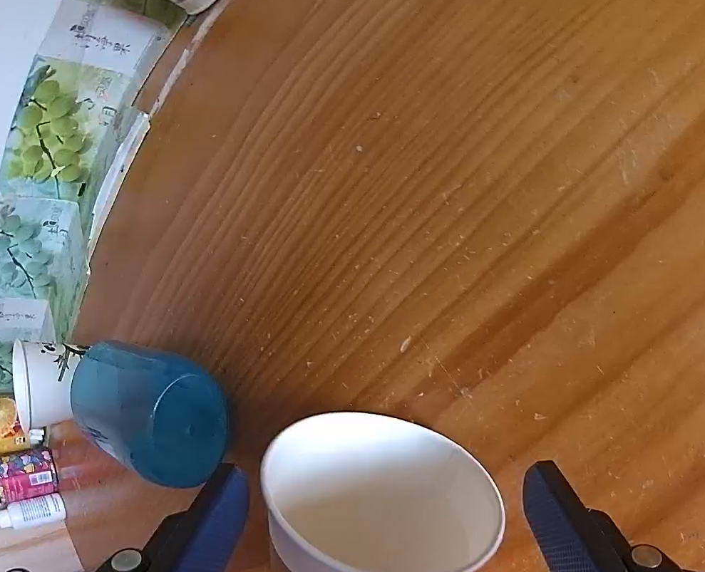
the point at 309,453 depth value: 5 in.
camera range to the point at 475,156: 6 in.
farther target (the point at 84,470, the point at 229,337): The point at 84,470.
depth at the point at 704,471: 4 in.
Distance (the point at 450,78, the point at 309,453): 6 in.
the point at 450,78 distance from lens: 6 in.
